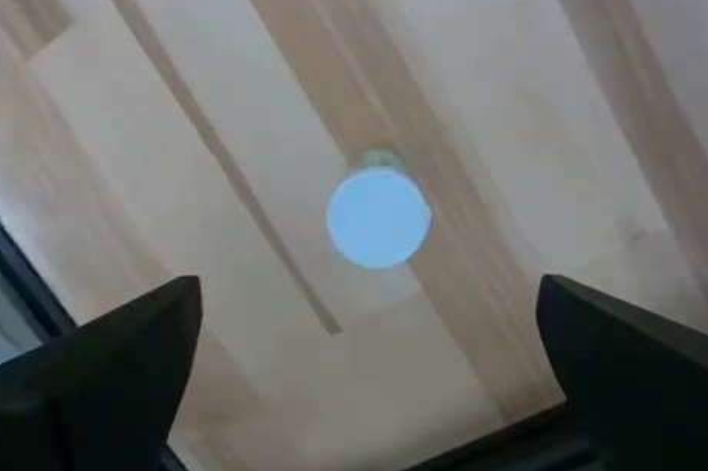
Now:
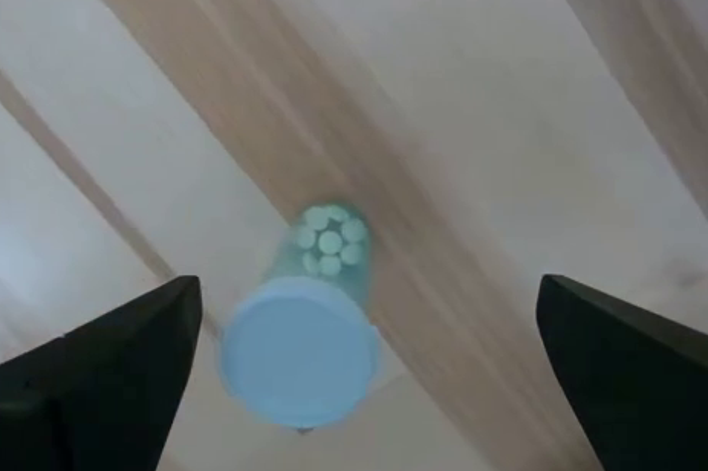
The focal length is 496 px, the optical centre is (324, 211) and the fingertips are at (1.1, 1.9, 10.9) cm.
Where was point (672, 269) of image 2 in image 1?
[620, 227]
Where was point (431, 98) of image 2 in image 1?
[466, 76]
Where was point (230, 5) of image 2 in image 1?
out of view
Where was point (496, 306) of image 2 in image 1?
[498, 251]
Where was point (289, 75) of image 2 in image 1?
[367, 51]
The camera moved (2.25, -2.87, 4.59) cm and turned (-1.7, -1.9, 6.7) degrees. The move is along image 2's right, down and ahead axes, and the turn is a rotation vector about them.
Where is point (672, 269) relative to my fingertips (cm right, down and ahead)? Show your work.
In image 1: (620, 227)
Lens distortion: small
With the camera's turn undone = (620, 227) rotated by (1.7, 1.9, -6.7) degrees = (642, 176)
Disparity in y = 176 − 269 = -93 px
Pixels from centre = 176 − 211 = -35 px
Depth = (focal length × move down − pixels from centre × move ahead) ÷ disparity = (496 × (-2.87) − (-35) × 4.59) ÷ (-93) = (-1423.52 − (-160.65)) ÷ (-93) = -1262.87 ÷ (-93) = 13.6 cm
Right of the camera = (x − centre x) × depth ÷ focal length = (672 − 324) × 13.6 ÷ 496 = 9.5 cm
Down from the camera = (y − centre y) × depth ÷ focal length = (269 − 211) × 13.6 ÷ 496 = 1.6 cm
From the fingertips = (right, down, depth) − fingertips = (9.5, 1.6, 13.6) − (1.1, 1.9, 10.9) = (8.4, -0.3, 2.7) cm
Between the fingers? no
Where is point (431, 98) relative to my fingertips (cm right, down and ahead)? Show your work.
In image 1: (466, 76)
Lens distortion: small
With the camera's turn undone = (466, 76) rotated by (1.7, 1.9, -6.7) degrees = (467, 42)
Disparity in y = 42 − 98 = -56 px
Pixels from centre = 42 − 211 = -169 px
Depth = (focal length × move down − pixels from centre × move ahead) ÷ disparity = (496 × (-2.87) − (-169) × 4.59) ÷ (-56) = (-1423.52 − (-775.71)) ÷ (-56) = -647.81 ÷ (-56) = 11.6 cm
Right of the camera = (x − centre x) × depth ÷ focal length = (431 − 324) × 11.6 ÷ 496 = 2.5 cm
Down from the camera = (y − centre y) × depth ÷ focal length = (98 − 211) × 11.6 ÷ 496 = -2.6 cm
From the fingertips = (right, down, depth) − fingertips = (2.5, -2.6, 11.6) − (1.1, 1.9, 10.9) = (1.4, -4.5, 0.7) cm
Between the fingers? no
